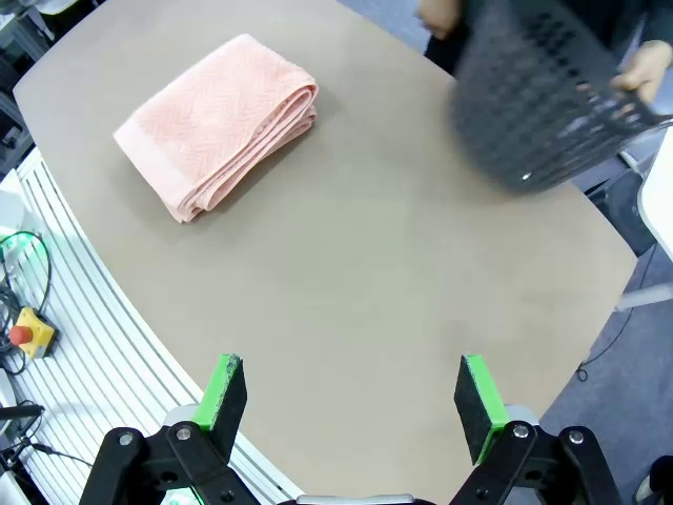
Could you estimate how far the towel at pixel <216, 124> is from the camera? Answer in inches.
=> Maybe 18.9 in.
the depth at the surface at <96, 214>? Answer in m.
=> 0.518 m from the camera.
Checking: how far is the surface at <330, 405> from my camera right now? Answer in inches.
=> Somewhere near 18.0 in.
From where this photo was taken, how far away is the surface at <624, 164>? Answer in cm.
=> About 148.2 cm.
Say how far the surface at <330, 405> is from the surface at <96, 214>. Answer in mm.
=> Close to 456 mm.
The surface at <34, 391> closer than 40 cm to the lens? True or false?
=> false
